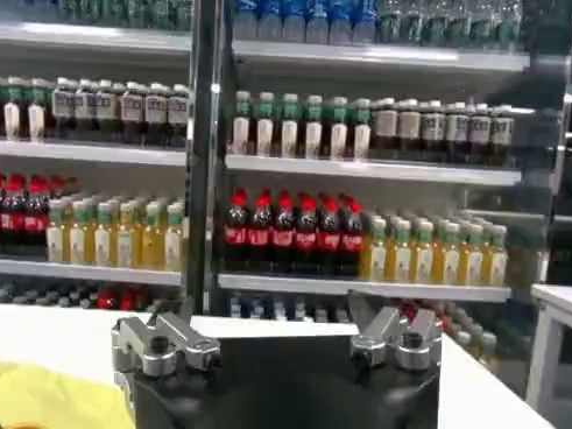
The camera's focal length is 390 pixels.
[INFO] estimated 3D distance, point (75, 56) to point (238, 19): 0.581m
[INFO] point (368, 110) observed depth: 1.192m
[INFO] point (75, 56) z-depth: 1.278m
